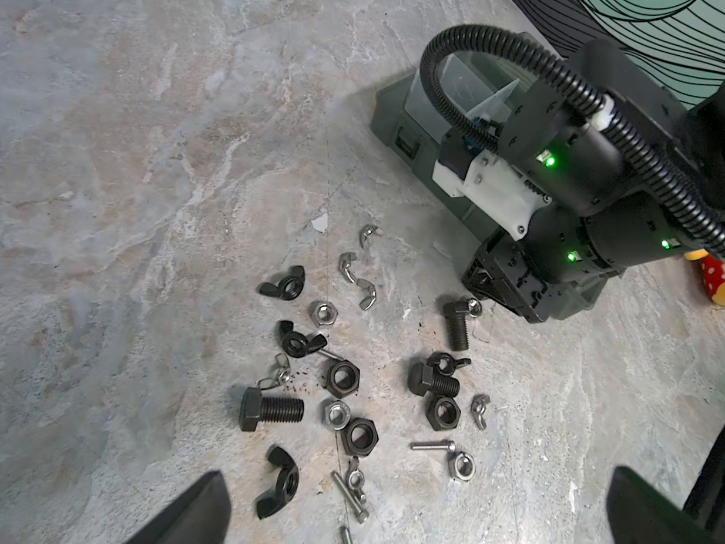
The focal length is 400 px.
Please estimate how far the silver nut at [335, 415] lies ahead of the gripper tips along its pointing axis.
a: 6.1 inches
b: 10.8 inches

a

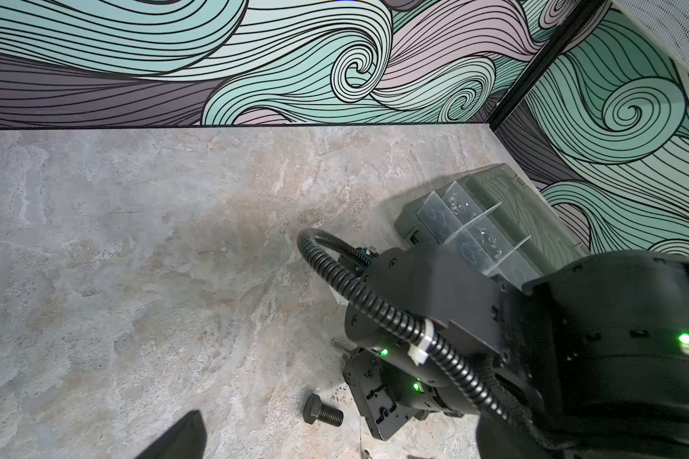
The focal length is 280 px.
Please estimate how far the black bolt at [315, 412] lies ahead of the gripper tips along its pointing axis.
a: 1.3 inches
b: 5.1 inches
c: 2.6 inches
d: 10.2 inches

b

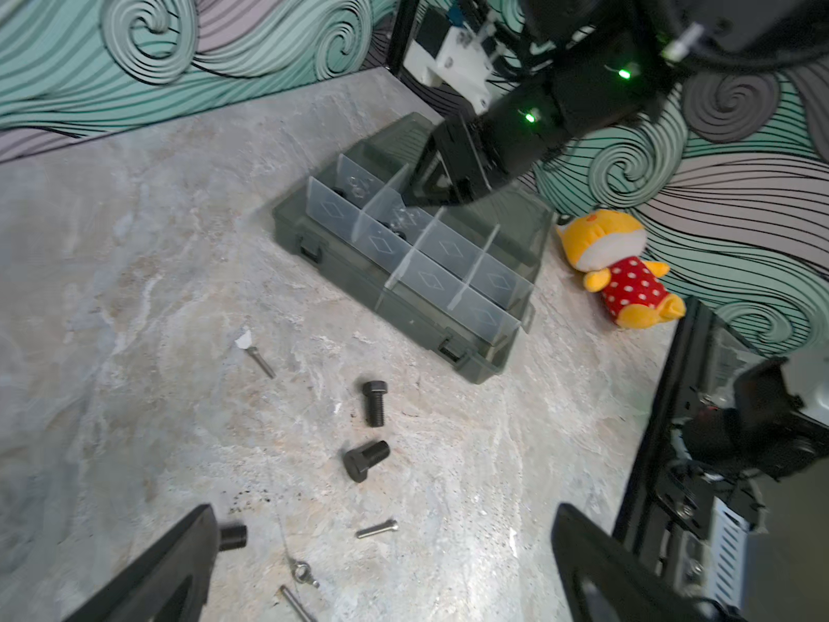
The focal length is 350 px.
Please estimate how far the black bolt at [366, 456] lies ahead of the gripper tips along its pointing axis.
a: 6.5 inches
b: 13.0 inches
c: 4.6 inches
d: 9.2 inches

a

